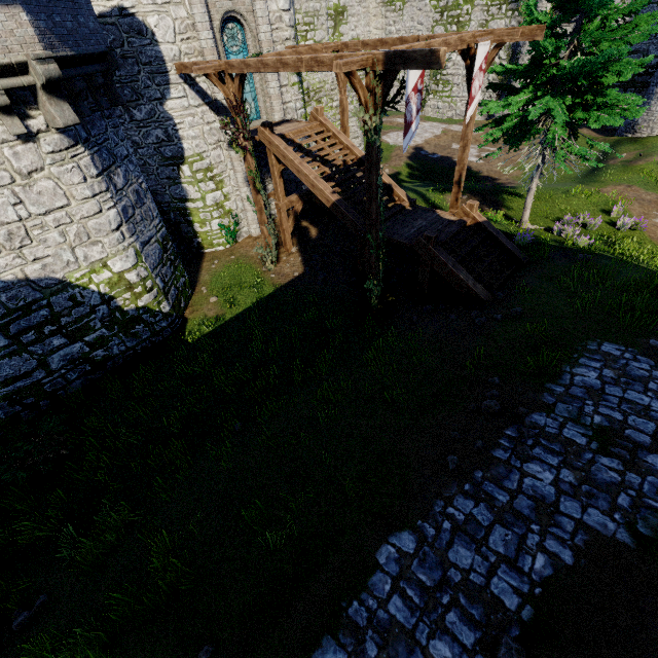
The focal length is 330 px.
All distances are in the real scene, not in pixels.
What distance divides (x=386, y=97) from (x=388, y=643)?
10.3m

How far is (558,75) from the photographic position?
450 inches

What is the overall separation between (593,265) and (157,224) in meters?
15.5

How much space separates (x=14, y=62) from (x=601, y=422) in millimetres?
13566

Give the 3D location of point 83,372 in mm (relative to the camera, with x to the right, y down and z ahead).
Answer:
(-8367, 1491, 11227)

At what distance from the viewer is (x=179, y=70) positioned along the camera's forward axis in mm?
12820

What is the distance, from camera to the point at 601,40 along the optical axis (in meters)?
10.6

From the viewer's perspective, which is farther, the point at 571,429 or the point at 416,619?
the point at 571,429

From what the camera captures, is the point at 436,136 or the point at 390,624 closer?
the point at 390,624

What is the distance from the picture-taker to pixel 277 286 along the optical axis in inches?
567

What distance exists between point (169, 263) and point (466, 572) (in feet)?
43.4

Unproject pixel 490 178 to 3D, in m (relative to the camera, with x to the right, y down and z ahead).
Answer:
(10.47, -9.74, 21.27)

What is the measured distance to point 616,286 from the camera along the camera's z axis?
877cm

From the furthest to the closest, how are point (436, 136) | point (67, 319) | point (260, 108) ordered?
point (436, 136)
point (260, 108)
point (67, 319)

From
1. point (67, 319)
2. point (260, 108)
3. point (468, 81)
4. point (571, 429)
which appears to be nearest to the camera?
point (571, 429)

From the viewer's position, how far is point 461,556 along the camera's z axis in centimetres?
452

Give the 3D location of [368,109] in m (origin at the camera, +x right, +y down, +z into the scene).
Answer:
(0.99, -5.47, 8.20)

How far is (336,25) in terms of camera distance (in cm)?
2992

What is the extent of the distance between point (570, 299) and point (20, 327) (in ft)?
50.8

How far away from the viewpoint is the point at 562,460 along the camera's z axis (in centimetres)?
518

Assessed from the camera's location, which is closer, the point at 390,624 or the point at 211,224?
the point at 390,624

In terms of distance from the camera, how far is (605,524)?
4.41 m

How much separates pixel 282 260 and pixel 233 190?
4464 millimetres
